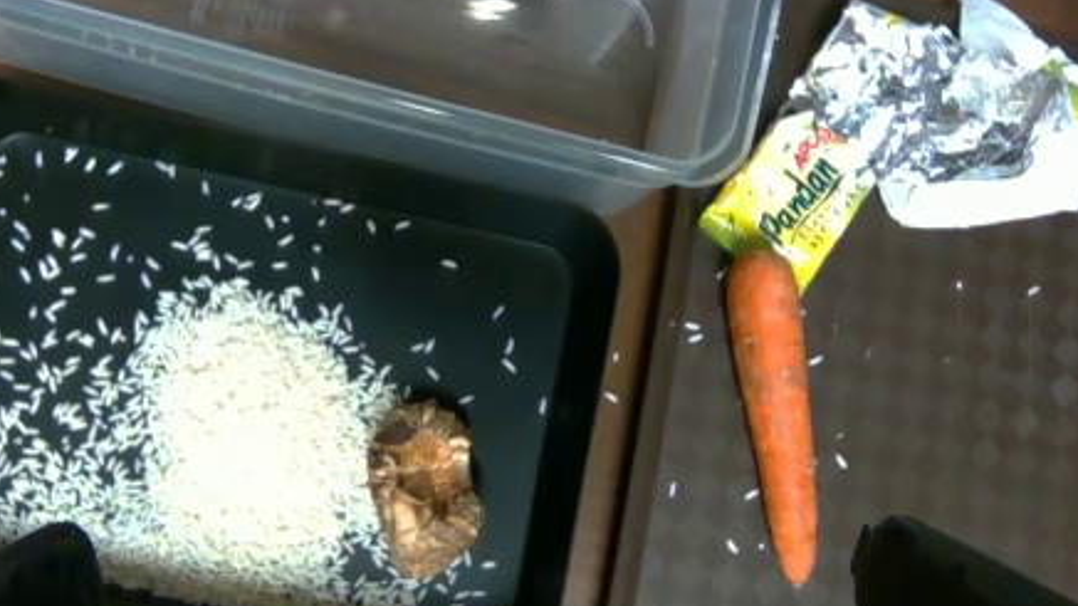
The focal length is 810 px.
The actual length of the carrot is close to 13.5 centimetres.
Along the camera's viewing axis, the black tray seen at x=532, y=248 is 34.2 centimetres out.
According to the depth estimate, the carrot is 32.1 centimetres from the camera.
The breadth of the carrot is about 2.3 centimetres.
